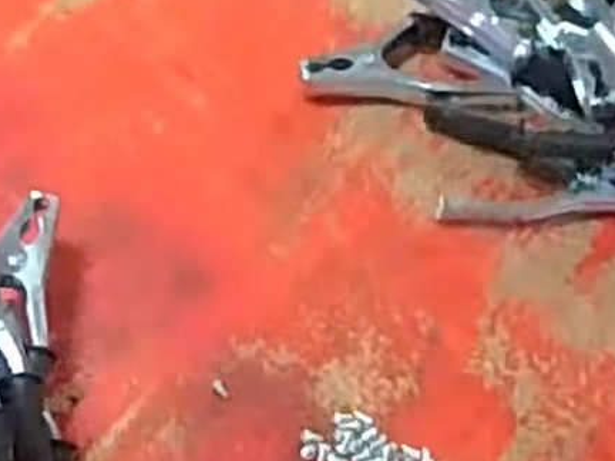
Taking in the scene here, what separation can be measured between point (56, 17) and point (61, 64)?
4.0 centimetres

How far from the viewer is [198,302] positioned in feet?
1.90

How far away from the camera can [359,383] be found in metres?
0.57

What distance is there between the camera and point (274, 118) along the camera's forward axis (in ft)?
2.16

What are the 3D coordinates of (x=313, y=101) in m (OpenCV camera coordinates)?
(0.003, -0.084, 0.664)

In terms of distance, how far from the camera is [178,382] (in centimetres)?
55.6

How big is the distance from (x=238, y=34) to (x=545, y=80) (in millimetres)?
204

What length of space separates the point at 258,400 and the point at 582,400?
18.1cm

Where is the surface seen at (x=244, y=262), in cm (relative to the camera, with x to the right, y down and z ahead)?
(-3.8, 1.9, 59.3)

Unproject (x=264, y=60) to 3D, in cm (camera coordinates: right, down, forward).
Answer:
(-3.0, -11.4, 68.3)

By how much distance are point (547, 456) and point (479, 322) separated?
0.08 metres

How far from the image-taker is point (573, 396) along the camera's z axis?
581 millimetres

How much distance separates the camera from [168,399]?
0.55 meters

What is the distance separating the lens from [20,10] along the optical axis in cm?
67.8

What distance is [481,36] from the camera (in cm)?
67.1

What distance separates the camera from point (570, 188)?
0.64 meters

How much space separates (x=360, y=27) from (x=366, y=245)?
0.564ft
